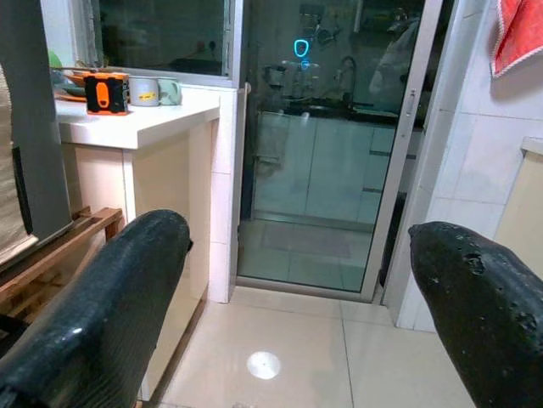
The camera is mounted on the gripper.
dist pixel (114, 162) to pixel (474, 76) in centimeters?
Straight line: 97.7 cm.
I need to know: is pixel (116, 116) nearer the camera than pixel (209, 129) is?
Yes
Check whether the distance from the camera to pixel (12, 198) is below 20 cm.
No
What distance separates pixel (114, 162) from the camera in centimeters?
62.8 cm from the camera.
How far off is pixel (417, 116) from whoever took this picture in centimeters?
Close to 117.4 cm.
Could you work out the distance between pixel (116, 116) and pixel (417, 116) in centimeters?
approx 94.6 cm
